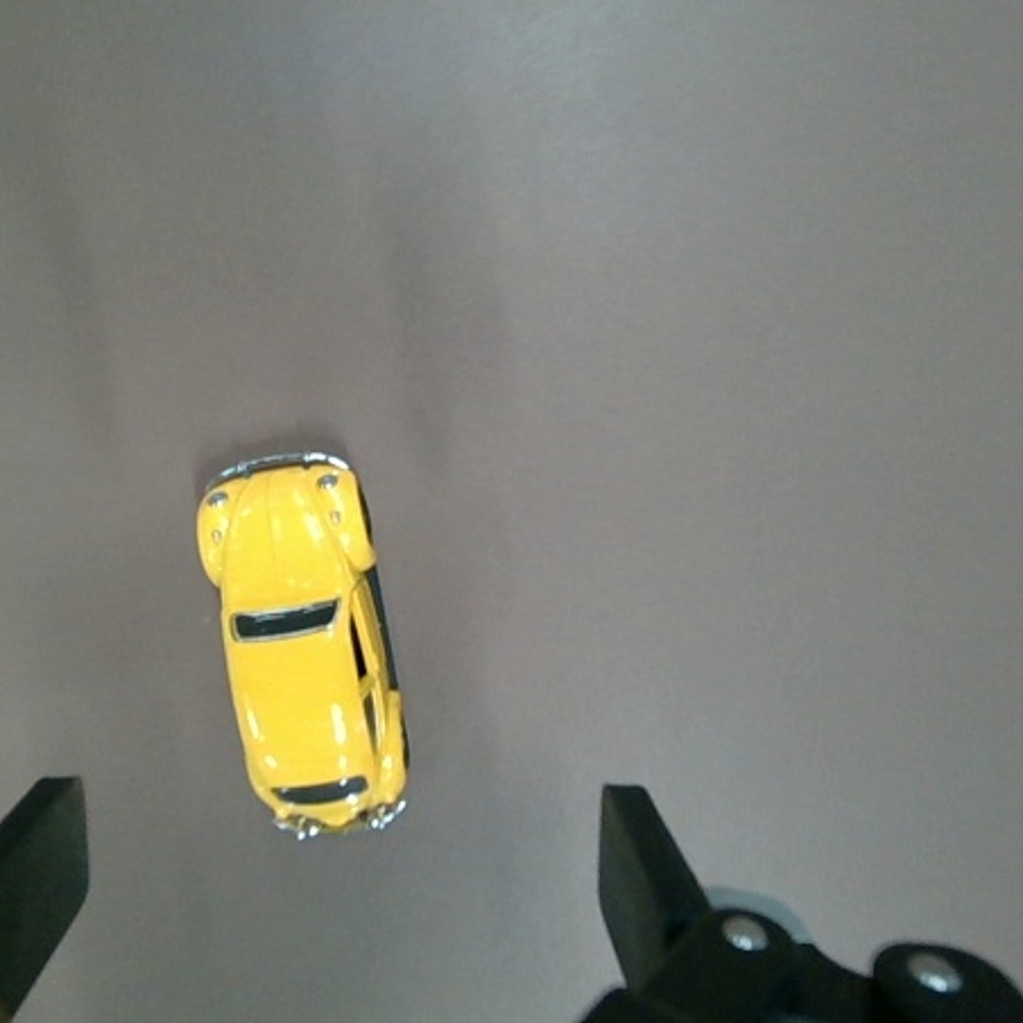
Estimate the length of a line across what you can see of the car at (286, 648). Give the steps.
Real size ≈ 4.7 cm
Edge pixels: (227, 659), (387, 630)
Size in pixels = √((387 − 227)² + (659 − 630)²) = 163 px
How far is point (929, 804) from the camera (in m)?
0.26
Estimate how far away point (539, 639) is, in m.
0.26
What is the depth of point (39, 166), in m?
0.25
